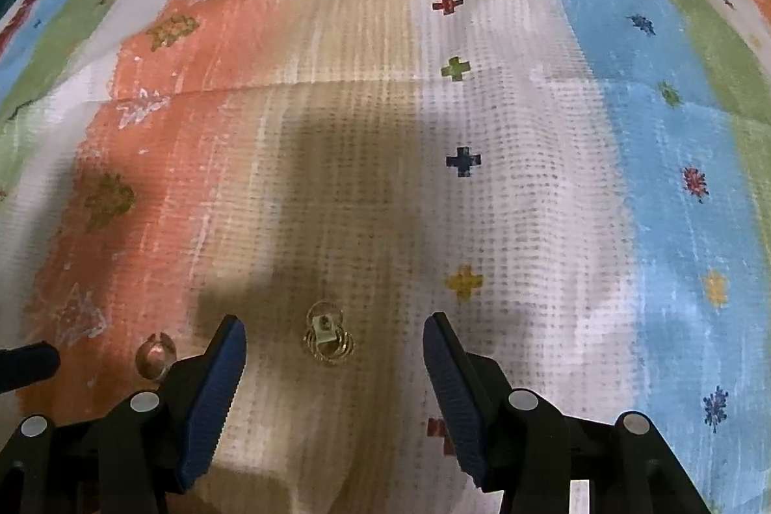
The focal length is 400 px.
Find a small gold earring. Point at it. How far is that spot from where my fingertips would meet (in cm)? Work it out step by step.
Where the fingertips would meet: at (343, 340), depth ≈ 12.9 cm
Small gold earring: at (327, 334), depth ≈ 15.7 cm
Forward = object depth - fingertip depth = 15.7 - 12.9 = 2.8 cm
Right of the fingertips ≈ -0.6 cm
Down from the fingertips ≈ 0.6 cm
Distance = √(forward² + right² + down²) = √(2.8² + (-0.6)² + 0.6²) = 2.9 cm
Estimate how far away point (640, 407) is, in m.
0.12
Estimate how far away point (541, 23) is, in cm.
20.0
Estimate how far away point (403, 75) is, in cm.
20.4
